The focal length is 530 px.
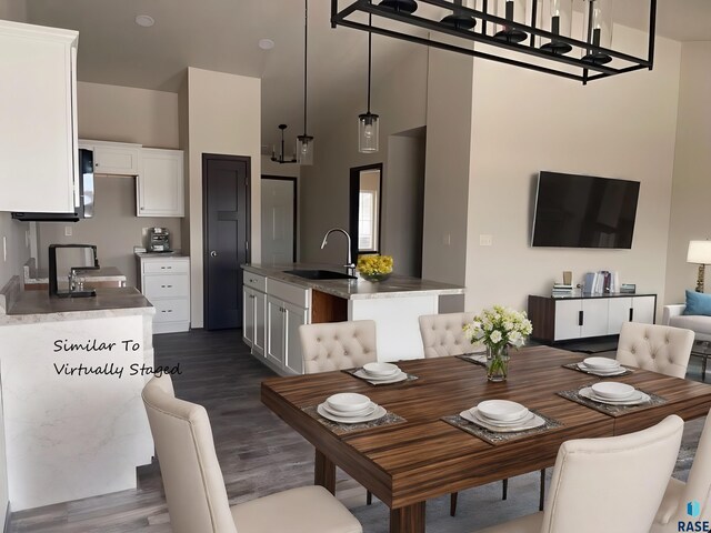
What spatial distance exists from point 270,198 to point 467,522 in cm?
755

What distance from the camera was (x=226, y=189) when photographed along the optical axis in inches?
261

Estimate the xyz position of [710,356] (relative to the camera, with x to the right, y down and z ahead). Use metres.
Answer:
(3.59, 0.91, 5.38)

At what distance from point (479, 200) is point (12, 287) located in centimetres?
433

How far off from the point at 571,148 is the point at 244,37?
390cm

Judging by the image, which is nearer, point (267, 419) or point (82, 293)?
point (82, 293)

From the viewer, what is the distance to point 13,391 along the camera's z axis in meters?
2.40

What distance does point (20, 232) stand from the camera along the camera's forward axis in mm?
4230

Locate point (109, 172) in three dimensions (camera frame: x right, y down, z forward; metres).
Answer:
(-2.91, -1.11, 6.30)

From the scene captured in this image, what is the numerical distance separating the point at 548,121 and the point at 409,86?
5.72 feet

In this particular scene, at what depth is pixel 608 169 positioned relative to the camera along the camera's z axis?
255 inches

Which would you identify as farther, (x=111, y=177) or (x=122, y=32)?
(x=111, y=177)

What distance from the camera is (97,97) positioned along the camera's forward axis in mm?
6539

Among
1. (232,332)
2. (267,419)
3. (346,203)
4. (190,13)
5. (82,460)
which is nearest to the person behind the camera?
(82,460)

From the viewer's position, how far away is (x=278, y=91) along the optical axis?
23.4 ft

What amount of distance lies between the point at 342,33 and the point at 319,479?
512 centimetres

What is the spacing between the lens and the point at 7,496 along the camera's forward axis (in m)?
2.32

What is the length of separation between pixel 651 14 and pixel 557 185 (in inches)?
147

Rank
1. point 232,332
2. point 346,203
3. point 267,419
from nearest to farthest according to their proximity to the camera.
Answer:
point 267,419, point 232,332, point 346,203

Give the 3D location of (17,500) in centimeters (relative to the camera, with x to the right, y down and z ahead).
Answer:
(-154, 107, 243)

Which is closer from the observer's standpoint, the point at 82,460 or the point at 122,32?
the point at 82,460

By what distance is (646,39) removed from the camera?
6441 millimetres

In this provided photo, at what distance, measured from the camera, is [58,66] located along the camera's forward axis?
229cm
